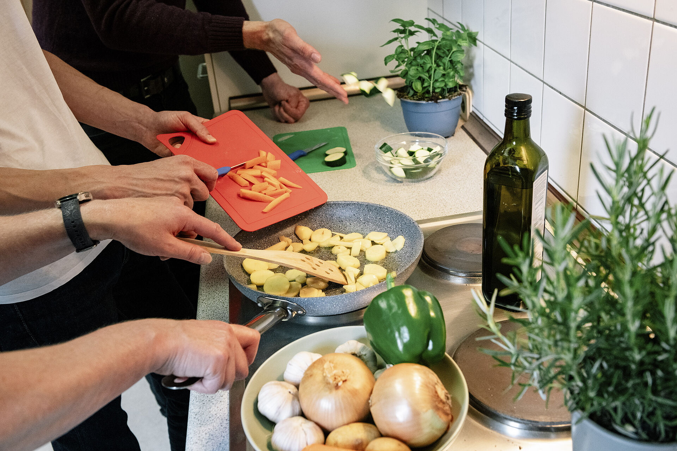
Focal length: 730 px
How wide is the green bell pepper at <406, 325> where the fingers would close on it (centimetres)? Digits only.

8.6

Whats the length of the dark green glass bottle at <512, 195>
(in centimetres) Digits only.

26.7

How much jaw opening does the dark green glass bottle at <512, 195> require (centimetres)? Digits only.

7.7

